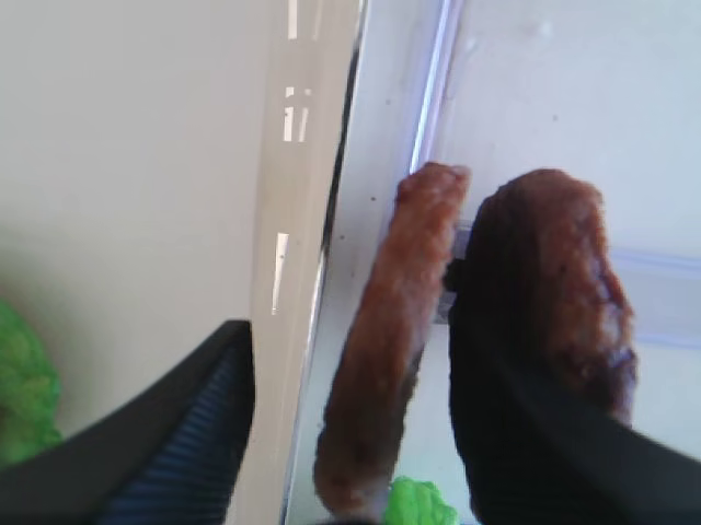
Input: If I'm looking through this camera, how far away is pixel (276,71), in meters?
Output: It's roughly 0.17 m from the lens.
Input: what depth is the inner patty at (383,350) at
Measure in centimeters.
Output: Depth: 10 cm.
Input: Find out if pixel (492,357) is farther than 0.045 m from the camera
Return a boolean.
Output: true
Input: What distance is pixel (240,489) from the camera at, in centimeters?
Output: Around 22 cm.
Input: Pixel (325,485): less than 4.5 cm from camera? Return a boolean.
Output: false
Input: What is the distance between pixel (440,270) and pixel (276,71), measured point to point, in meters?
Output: The distance is about 0.10 m.
